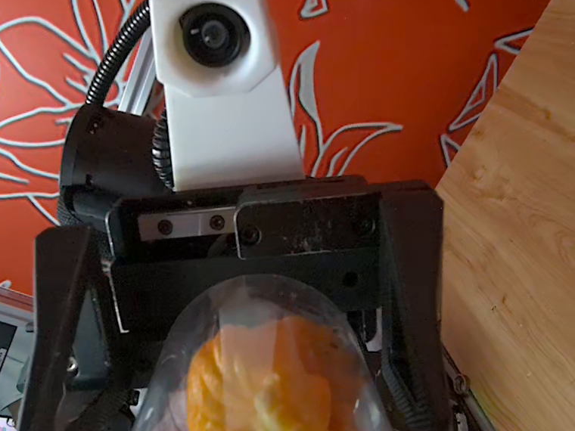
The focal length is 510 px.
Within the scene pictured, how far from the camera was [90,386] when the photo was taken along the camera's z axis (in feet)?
0.564

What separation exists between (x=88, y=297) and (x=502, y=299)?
0.469m

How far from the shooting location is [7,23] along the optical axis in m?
0.596

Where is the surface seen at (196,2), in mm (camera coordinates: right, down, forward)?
(-31, -67, 173)

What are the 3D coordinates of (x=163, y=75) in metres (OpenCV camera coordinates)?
(-0.047, -0.048, 0.189)

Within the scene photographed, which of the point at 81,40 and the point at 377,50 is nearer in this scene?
the point at 81,40

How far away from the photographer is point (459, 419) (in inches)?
20.19

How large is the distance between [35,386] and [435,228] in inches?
5.17

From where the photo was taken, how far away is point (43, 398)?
0.467ft

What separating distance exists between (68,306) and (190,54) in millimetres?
92

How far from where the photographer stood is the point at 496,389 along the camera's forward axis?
502mm

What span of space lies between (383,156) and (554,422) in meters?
0.400

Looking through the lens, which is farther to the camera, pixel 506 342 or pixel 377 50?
pixel 377 50

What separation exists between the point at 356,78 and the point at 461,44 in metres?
0.145

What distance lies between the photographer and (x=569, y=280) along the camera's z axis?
47.5 cm

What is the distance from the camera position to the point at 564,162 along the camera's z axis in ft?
1.735

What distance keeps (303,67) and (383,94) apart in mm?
119

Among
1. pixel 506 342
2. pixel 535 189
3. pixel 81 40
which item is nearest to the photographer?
pixel 506 342

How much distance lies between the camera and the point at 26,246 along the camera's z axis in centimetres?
71.1

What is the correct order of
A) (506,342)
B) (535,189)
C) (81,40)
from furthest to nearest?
(81,40) > (535,189) > (506,342)

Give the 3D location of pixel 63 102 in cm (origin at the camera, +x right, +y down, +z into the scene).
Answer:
(-28.7, -13.4, 64.1)

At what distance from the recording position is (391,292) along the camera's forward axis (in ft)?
0.545
